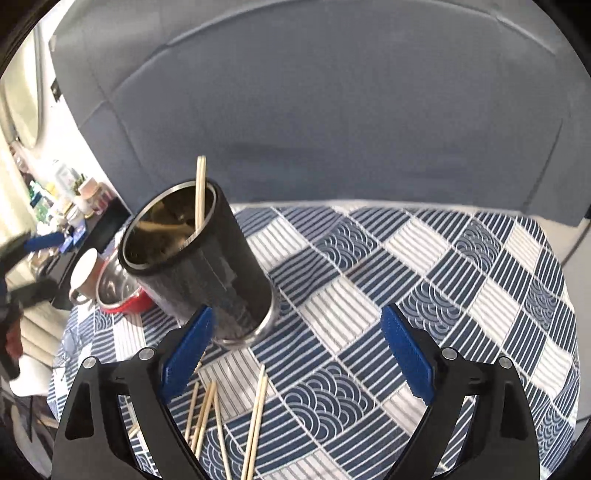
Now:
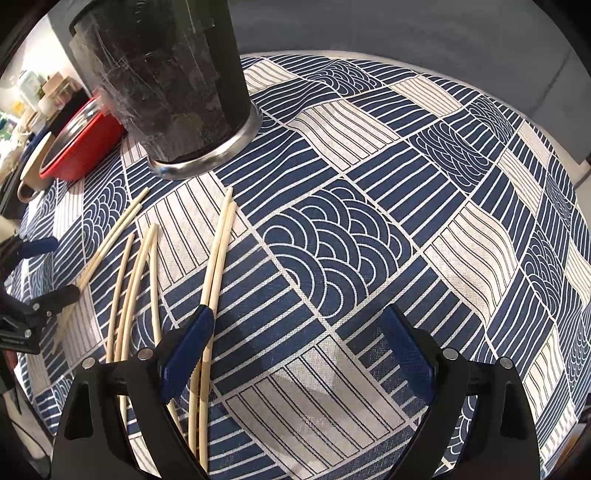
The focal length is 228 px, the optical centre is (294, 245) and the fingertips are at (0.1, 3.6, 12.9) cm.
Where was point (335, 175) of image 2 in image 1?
[330, 357]
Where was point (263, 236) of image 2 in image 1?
[285, 399]
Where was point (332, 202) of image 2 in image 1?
[326, 378]
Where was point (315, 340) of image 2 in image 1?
[312, 451]
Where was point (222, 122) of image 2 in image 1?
[253, 321]
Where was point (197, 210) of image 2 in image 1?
[241, 375]
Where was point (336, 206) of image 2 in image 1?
[329, 380]
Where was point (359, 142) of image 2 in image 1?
[350, 325]
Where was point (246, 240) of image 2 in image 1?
[275, 400]
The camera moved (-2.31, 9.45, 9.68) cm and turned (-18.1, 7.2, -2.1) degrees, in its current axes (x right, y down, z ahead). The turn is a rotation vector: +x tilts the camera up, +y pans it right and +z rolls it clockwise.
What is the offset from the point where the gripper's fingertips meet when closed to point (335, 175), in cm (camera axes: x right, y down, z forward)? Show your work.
Match in image 1: (330, 357)
Lens distortion: too large to triangulate
Depth ≈ 15.2 cm
Right of the camera ≈ 2.9 cm
Down from the camera ≈ -4.9 cm
Offset = (right, down, depth) - fingertips = (2.9, -4.9, 15.2) - (0.1, 3.6, 12.9) = (2.8, -8.5, 2.3) cm
Between the fingers? no
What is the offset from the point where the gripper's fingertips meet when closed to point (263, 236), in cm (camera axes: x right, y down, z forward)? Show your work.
Match in image 1: (285, 399)
Lens distortion: too large to triangulate
Depth ≈ 13.9 cm
Right of the camera = (x - centre x) * depth / focal length = (263 - 294) * 13.9 / 228 = -1.9 cm
Down from the camera = (y - centre y) * depth / focal length = (236 - 245) * 13.9 / 228 = -0.5 cm
Offset = (right, down, depth) - fingertips = (-1.9, -0.5, 13.9) - (0.1, 3.6, 12.9) = (-2.0, -4.1, 1.0) cm
Between the fingers? no
